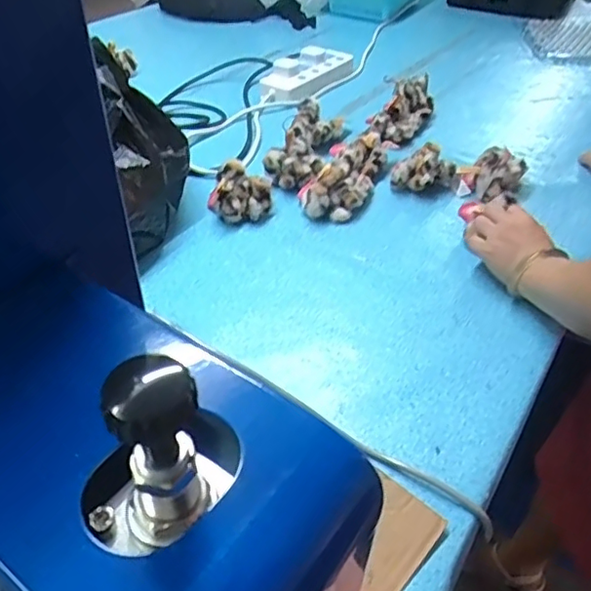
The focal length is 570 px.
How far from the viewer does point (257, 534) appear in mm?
133

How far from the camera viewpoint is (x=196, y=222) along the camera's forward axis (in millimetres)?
775

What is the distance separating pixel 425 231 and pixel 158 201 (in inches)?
13.37

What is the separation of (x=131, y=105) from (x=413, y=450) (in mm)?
490

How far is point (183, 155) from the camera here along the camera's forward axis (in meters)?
0.722

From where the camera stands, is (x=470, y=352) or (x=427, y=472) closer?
(x=427, y=472)

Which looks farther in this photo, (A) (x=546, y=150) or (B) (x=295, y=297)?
(A) (x=546, y=150)

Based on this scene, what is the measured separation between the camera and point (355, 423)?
518 millimetres

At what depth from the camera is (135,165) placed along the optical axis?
2.135 feet

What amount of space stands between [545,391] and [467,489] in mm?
437

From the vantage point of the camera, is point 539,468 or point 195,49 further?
point 195,49

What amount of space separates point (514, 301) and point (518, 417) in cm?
15.5

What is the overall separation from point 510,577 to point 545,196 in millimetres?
747

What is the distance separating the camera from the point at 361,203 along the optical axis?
30.90 inches

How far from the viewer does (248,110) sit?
105.1 centimetres

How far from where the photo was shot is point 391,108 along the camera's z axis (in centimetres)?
98.8

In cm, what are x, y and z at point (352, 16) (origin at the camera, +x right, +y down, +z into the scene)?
(16.1, -78.9, 161.6)

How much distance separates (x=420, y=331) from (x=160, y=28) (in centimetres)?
141.4

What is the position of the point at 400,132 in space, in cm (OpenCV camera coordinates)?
(17.4, -27.1, 94.9)

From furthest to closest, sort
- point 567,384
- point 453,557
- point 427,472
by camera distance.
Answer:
point 567,384 → point 427,472 → point 453,557

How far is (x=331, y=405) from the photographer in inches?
21.20

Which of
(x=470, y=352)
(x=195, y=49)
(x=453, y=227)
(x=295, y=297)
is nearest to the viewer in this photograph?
(x=470, y=352)

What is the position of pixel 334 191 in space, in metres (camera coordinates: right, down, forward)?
(0.053, -0.139, 0.768)
